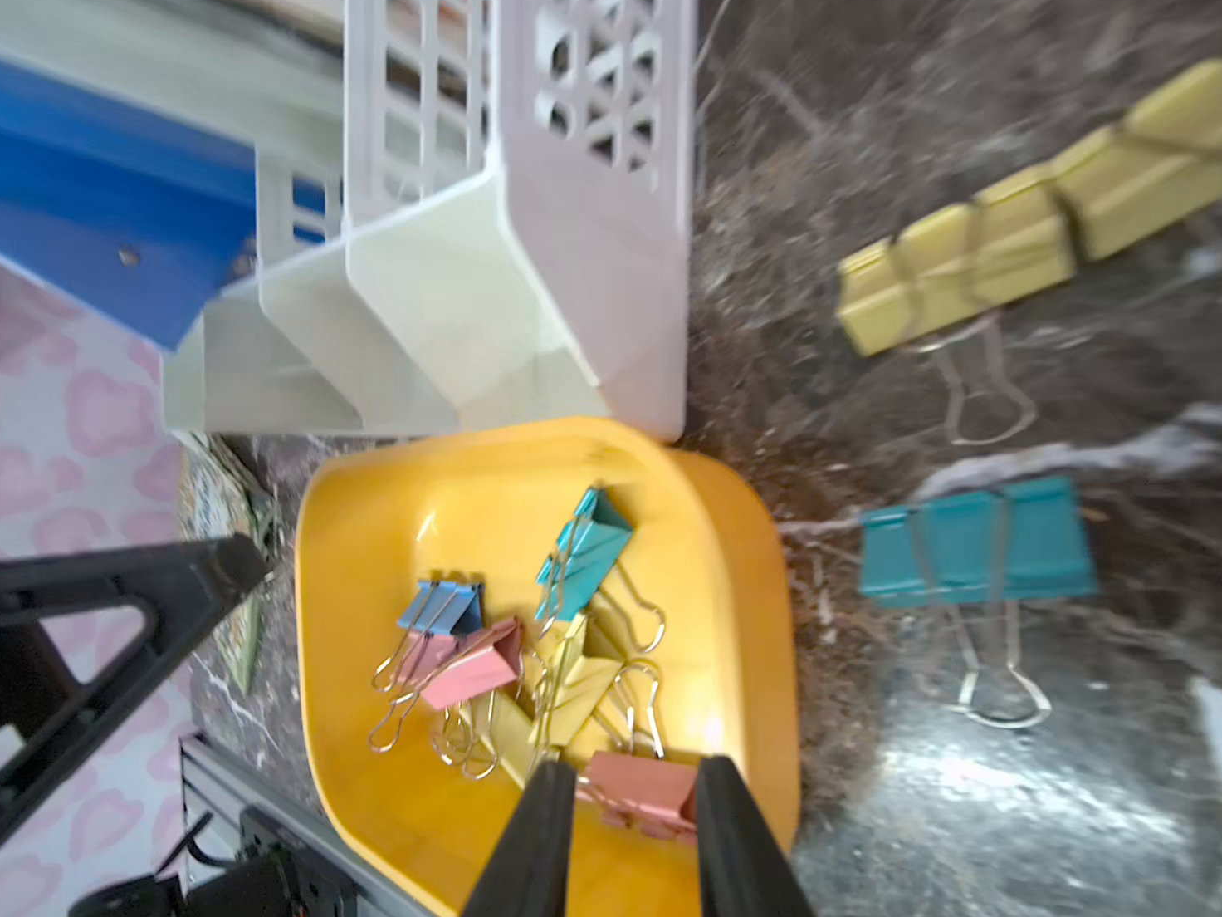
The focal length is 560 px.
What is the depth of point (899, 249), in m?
0.158
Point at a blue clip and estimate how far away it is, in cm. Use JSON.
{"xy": [595, 532], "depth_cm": 22.3}
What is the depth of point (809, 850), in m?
0.188
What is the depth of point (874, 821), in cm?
17.5
